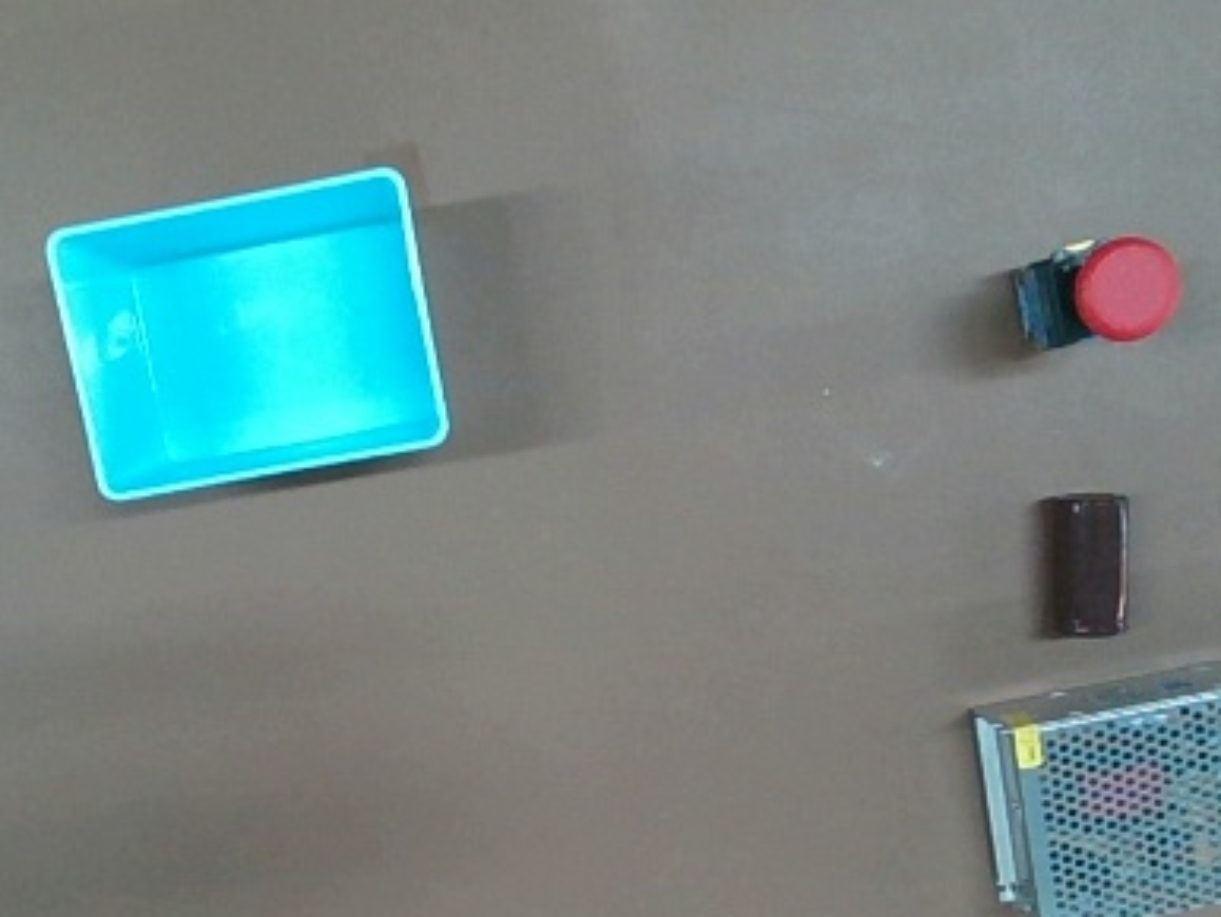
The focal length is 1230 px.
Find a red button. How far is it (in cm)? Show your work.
Position in the image: (1130, 283)
Edges: (1073, 289), (1181, 289)
Size in pixels = 1181 - 1073 = 108 px
Real size: about 4.1 cm
Distance = focal length * real size / size in pixels = 1230 * 4.1 / 108 = 46.7 cm
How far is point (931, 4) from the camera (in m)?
0.517
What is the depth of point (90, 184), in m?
0.540
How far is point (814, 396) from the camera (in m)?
0.545
